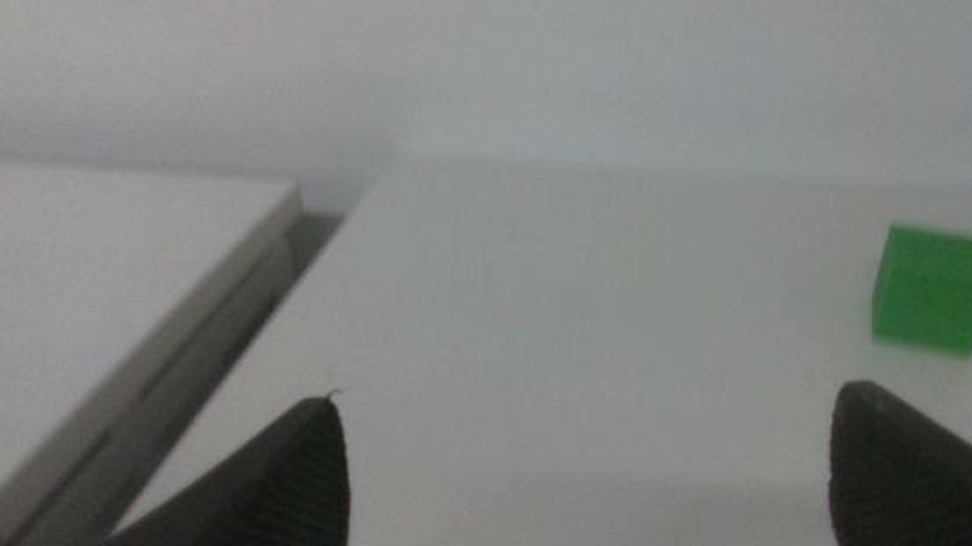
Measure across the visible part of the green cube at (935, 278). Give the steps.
Physical size ≈ 6.7 cm
Endpoints: (922, 348), (945, 233)
Size in the image = √((945 - 922)² + (348 - 233)²) = 117 px
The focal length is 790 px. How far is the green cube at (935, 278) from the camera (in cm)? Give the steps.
Depth = focal length × physical size / size in the image = 790 × 6.7 / 117 = 45.2 cm
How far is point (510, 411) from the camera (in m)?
0.387
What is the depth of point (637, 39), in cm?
60.1
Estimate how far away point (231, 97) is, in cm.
65.1
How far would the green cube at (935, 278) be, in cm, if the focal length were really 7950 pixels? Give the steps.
Depth = focal length × physical size / size in the image = 7950 × 6.7 / 117 = 455.3 cm
